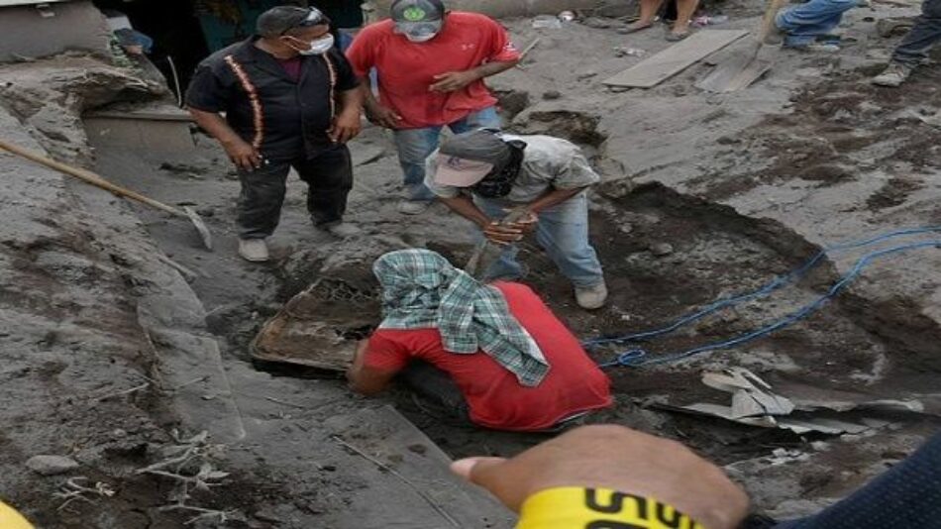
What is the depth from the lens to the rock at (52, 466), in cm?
275.4
